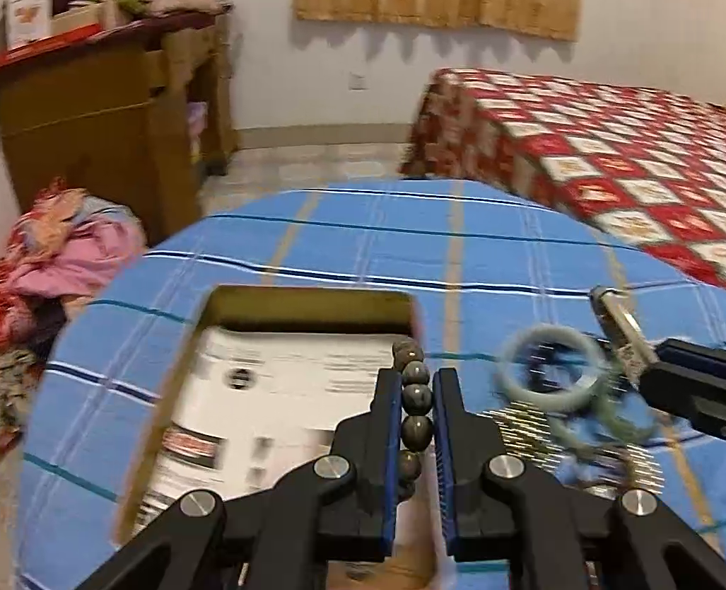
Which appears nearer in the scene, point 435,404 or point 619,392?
point 435,404

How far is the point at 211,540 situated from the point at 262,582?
0.014m

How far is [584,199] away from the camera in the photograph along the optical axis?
1.809ft

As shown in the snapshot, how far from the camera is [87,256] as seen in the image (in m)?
0.979

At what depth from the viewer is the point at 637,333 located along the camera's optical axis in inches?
5.34

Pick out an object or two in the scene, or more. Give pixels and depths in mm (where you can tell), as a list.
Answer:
- blue plaid cloth (514, 257): 391 mm
- pale jade bangle (550, 373)
- dark bead bracelet (416, 398)
- silver bangle (617, 324)

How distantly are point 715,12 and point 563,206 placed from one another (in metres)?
2.564

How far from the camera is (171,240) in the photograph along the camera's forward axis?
1.344 ft

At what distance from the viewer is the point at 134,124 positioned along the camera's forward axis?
3.276ft

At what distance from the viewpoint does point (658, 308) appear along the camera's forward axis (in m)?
0.315

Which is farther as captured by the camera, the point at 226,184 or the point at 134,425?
the point at 226,184

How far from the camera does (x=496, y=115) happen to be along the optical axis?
852mm

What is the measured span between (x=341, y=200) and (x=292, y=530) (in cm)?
43.1

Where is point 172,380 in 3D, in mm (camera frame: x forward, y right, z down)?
(237, -113, 51)

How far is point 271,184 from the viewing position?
6.225ft

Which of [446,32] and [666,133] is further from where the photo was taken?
[446,32]

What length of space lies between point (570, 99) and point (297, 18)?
1460 millimetres

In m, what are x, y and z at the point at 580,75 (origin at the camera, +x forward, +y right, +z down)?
(2.053, 1.231, -1.269)
